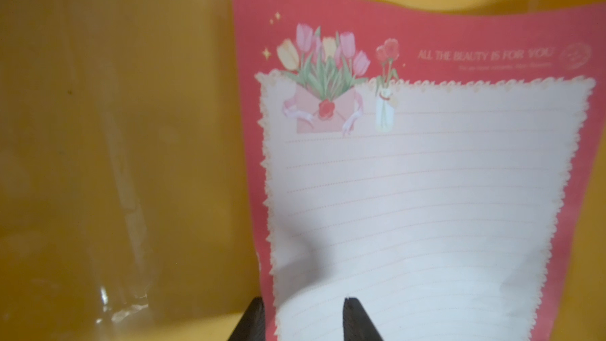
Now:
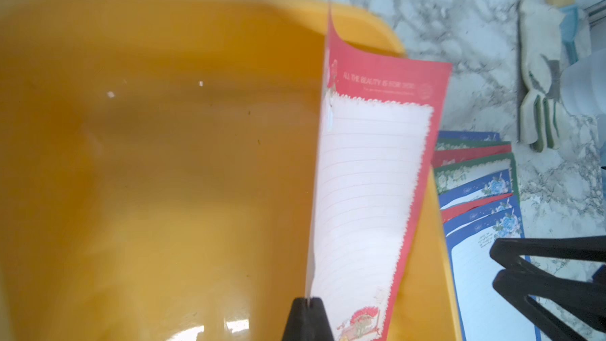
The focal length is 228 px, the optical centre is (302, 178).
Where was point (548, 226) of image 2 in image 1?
out of view
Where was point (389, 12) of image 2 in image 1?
out of view
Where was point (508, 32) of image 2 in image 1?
out of view
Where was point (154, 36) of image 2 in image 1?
out of view
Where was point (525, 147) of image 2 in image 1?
out of view
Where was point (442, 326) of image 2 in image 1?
out of view
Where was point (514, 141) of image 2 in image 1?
out of view
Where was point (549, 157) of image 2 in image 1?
out of view
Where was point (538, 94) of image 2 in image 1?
out of view
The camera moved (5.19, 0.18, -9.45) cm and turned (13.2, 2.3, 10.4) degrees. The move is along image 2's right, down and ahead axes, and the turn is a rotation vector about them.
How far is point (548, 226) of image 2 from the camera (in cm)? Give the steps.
Match in image 1: out of view, so can't triangulate
Depth by eye ≈ 40.1 cm
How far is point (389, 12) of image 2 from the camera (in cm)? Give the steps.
Match in image 1: out of view, so can't triangulate
Depth by eye ≈ 27.2 cm
